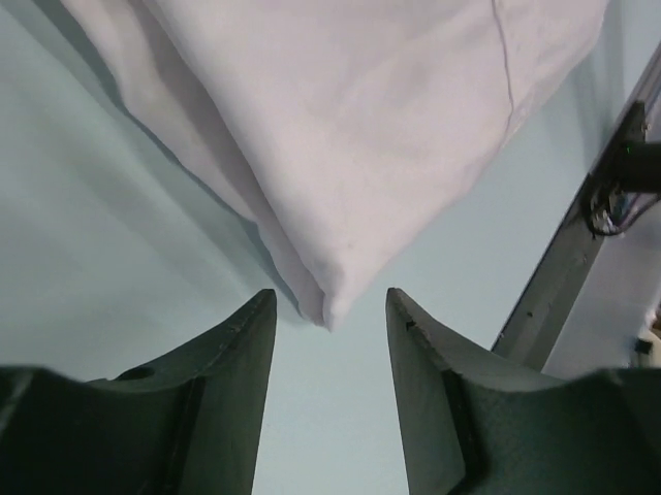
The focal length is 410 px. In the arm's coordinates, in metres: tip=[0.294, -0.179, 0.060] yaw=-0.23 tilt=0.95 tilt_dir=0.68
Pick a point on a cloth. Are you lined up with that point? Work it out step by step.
Cloth: pixel (338, 119)
Spot straight below the gripper: (253, 265)
Gap right in the picture ≈ 0.018 m
Gap up in the picture ≈ 0.062 m
Picture right, in the arm's axes = (cos(yaw), sin(yaw)) = (cos(-0.23), sin(-0.23)) = (0.974, -0.228)
Picture up, in the arm's axes = (-sin(yaw), cos(yaw)) = (0.228, 0.974)
Move = gap right * picture right + gap up * picture up = 0.018 * (0.974, -0.228) + 0.062 * (0.228, 0.974) = (0.032, 0.056) m
Goal = tip + move = (0.294, -0.179) + (0.032, 0.056) = (0.326, -0.123) m
Distance to move = sqrt(0.032^2 + 0.056^2) = 0.064 m
Lined up (within 0.02 m)? 0.064 >= 0.02, so no
